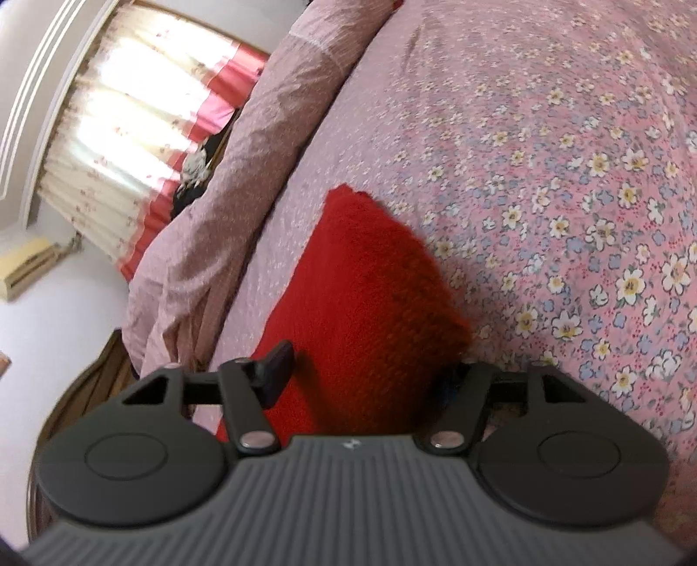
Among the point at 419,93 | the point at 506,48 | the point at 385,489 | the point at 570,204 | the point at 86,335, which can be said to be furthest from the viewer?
the point at 86,335

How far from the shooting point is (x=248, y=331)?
1.592ft

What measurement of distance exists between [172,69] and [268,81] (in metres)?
2.147

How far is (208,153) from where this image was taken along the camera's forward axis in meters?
2.226

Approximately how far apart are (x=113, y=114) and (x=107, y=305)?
1.615 metres

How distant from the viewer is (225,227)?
0.647 metres

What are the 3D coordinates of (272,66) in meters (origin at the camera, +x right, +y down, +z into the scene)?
(-0.203, -0.513, 0.685)

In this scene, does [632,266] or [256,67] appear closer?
[632,266]

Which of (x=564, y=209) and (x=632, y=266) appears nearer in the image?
(x=632, y=266)

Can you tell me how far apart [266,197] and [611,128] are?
646mm

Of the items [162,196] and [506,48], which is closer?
[506,48]

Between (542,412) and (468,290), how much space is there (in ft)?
0.293

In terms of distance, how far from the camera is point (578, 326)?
0.091 m

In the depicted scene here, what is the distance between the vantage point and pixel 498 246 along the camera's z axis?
0.449ft

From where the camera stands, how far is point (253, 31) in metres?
2.094

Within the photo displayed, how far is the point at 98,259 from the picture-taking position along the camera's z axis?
92.70 inches

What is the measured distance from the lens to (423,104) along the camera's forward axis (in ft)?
0.813

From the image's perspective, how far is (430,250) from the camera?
0.177 m

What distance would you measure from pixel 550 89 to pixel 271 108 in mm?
611

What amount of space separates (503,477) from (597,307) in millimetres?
76

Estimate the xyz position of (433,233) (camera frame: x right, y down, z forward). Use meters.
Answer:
(0.045, -0.020, 0.180)

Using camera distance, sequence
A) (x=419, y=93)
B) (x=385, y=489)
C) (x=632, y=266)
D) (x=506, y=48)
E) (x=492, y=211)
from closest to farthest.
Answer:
(x=385, y=489), (x=632, y=266), (x=492, y=211), (x=506, y=48), (x=419, y=93)

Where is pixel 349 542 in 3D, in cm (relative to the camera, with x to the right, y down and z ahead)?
(-0.1, 3.8, 3.3)
